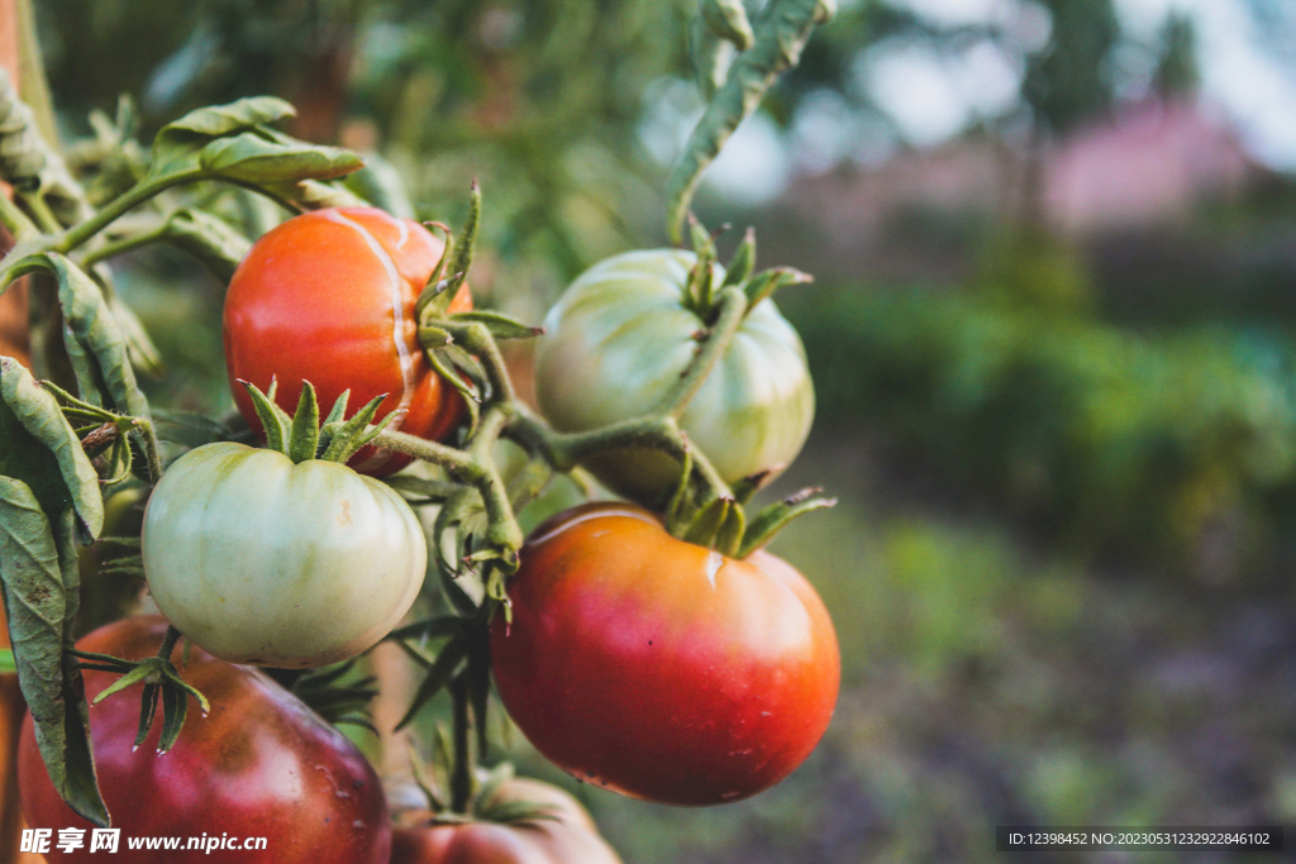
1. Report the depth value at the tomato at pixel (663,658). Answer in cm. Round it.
That's 31 cm.
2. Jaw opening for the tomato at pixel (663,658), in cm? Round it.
9 cm
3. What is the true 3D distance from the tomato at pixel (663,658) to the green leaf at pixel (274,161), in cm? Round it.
Estimated: 16 cm.
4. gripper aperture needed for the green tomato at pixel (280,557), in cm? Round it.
Roughly 6 cm.
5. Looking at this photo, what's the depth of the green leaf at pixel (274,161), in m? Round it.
Roughly 0.31 m.
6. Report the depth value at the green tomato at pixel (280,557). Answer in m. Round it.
It's about 0.27 m away.
